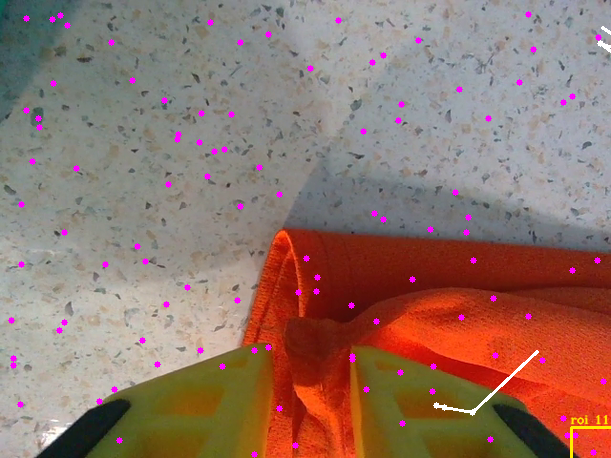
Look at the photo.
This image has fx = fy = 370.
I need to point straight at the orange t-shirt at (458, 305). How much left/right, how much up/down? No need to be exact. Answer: Translate 41 mm to the right and 7 mm up.
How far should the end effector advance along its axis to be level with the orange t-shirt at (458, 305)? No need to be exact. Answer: The orange t-shirt at (458, 305): 15 mm.
